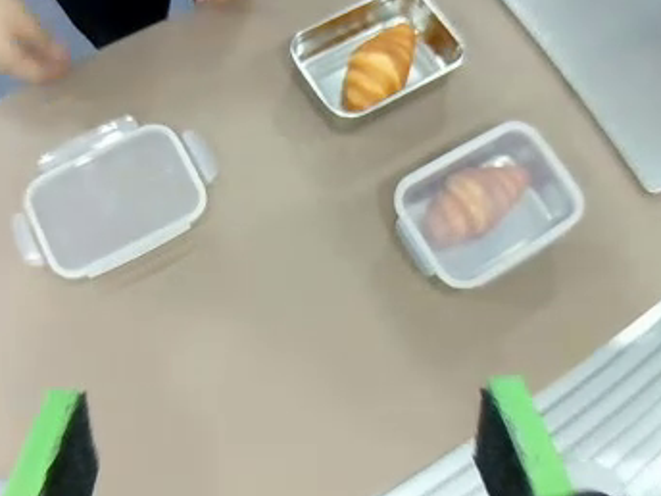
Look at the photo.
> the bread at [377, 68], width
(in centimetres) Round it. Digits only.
7
